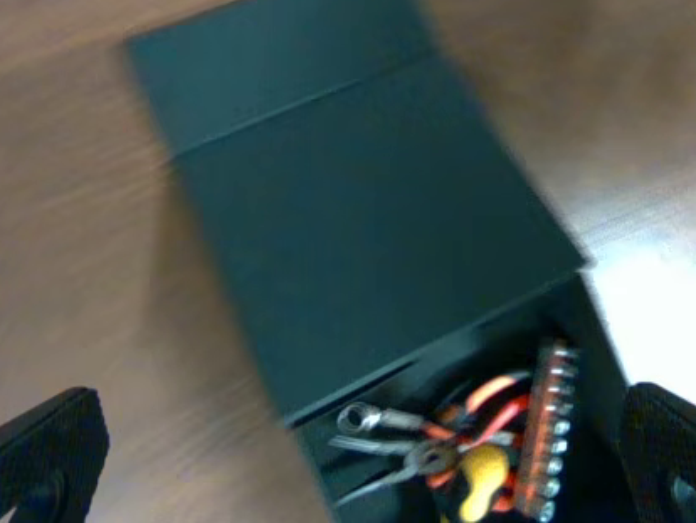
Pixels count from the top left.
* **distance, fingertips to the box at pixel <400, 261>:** 22.7 cm
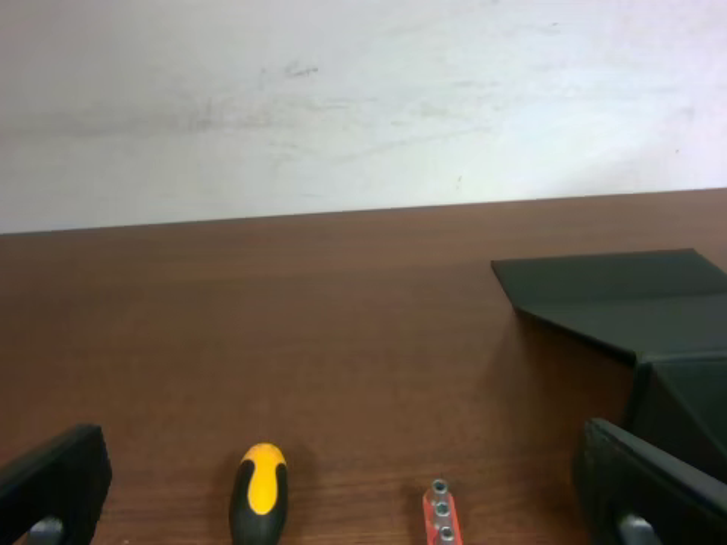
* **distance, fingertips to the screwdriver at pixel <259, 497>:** 17.3 cm
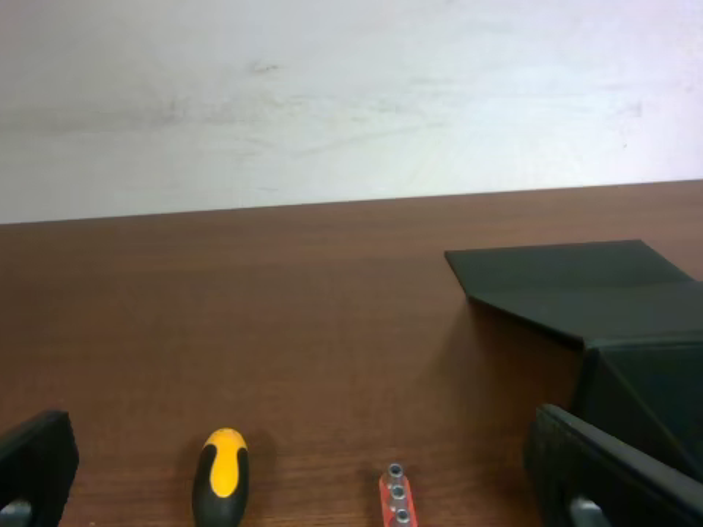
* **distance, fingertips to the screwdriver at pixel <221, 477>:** 17.4 cm
